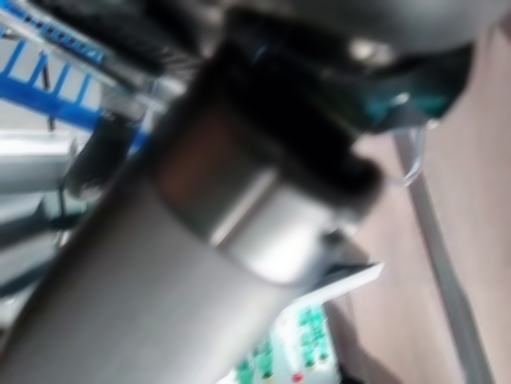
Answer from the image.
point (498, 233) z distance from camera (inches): 36.3
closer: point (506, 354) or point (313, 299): point (313, 299)
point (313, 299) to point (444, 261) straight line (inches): 21.5
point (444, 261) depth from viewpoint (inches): 40.4
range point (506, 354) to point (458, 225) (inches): 16.1
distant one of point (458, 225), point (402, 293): point (402, 293)
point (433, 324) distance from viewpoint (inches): 42.4
